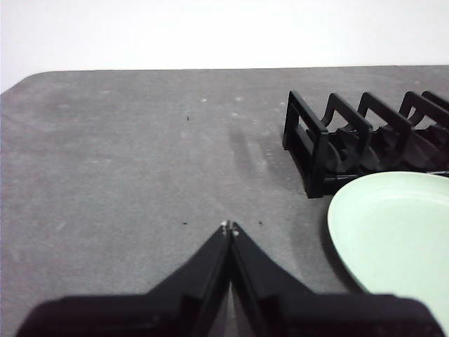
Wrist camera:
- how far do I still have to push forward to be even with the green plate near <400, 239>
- Approximately 5.9 in
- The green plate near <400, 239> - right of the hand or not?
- Yes
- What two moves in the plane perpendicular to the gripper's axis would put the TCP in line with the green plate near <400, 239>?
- Right by 6.2 in; down by 3.7 in
